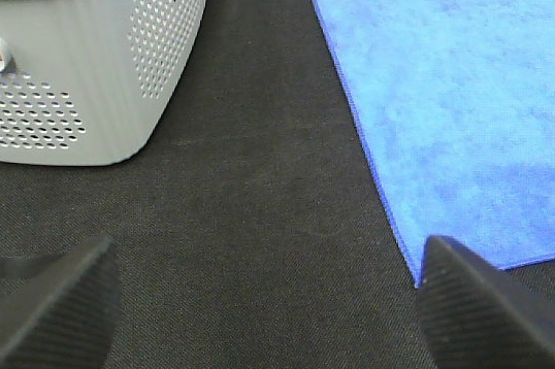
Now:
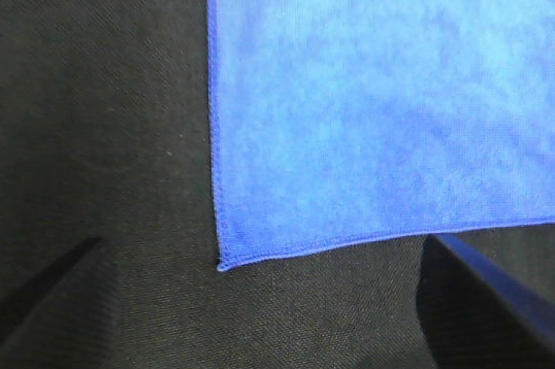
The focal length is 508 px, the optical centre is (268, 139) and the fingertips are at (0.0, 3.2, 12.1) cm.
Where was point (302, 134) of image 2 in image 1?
[450, 198]
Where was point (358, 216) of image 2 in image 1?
[519, 246]
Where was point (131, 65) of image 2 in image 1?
[325, 179]
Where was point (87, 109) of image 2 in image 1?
[305, 204]
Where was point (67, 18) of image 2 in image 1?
[285, 162]
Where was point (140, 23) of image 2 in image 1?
[325, 158]
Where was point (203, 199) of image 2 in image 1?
[391, 246]
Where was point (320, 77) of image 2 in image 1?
[450, 163]
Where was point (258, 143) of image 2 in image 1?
[419, 207]
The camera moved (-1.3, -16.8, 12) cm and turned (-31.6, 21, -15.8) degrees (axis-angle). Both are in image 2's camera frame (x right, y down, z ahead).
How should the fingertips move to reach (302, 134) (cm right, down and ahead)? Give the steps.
In image 1: (450, 198)
Lens distortion: small
Corrected for the turn = (450, 198) rotated by (31.6, -21, 15.8) degrees = (278, -68)
Shift in y = -68 - 134 = -202 px
Pixels from centre = -68 - 139 = -207 px
Depth = (focal length · move down - pixels from centre · move ahead) / shift = (508 · (-16.8) - (-207) · 12) / (-202) = (-8534.4 - (-2484)) / (-202) = -6050.4 / (-202) = 30.0 cm
Right of the camera = (x - centre x) · depth / focal length = (302 - 268) · 30.0 / 508 = 2.0 cm
Down from the camera = (y - centre y) · depth / focal length = (134 - 139) · 30.0 / 508 = -0.3 cm
Offset = (right, down, depth) - fingertips = (2.0, -0.3, 30.0) - (0.0, 3.2, 12.1) = (2.0, -3.5, 17.9) cm
If I closed now, would that point be between the fingertips? no
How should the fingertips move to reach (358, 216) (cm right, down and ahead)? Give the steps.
In image 1: (519, 246)
Lens distortion: small
Corrected for the turn = (519, 246) rotated by (31.6, -21, 15.8) degrees = (318, -3)
Shift in y = -3 - 216 = -219 px
Pixels from centre = -3 - 139 = -142 px
Depth = (focal length · move down - pixels from centre · move ahead) / shift = (508 · (-16.8) - (-142) · 12) / (-219) = (-8534.4 - (-1704)) / (-219) = -6830.4 / (-219) = 31.2 cm
Right of the camera = (x - centre x) · depth / focal length = (358 - 268) · 31.2 / 508 = 5.5 cm
Down from the camera = (y - centre y) · depth / focal length = (216 - 139) · 31.2 / 508 = 4.7 cm
Offset = (right, down, depth) - fingertips = (5.5, 4.7, 31.2) - (0.0, 3.2, 12.1) = (5.5, 1.5, 19.1) cm
If I closed now, would that point be between the fingertips? no
